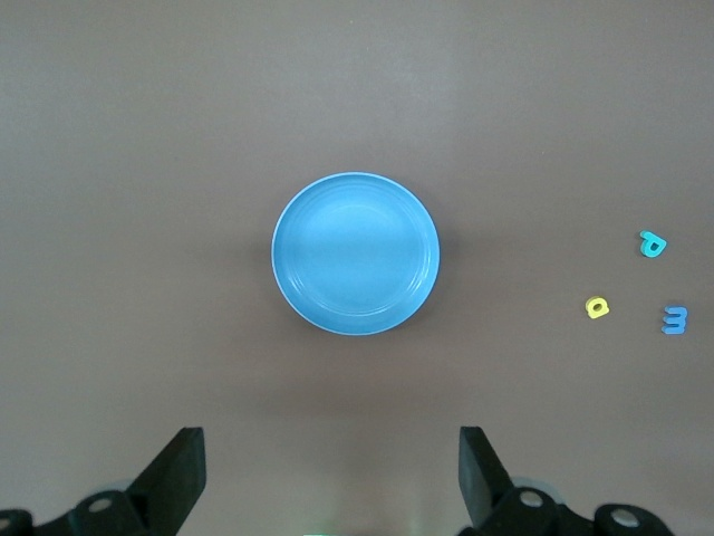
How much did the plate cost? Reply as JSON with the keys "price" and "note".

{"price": null, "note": "The price can't be told from the photo."}

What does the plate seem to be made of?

Plastic, by the look of it

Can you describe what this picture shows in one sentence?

A round blue plate sits on a plain grey-brown surface with three small colourful letter-shaped pieces to its right and two black gripper fingers at the bottom edge.

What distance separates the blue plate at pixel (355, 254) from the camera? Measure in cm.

52.5

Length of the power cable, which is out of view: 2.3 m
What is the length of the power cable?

2.3 m

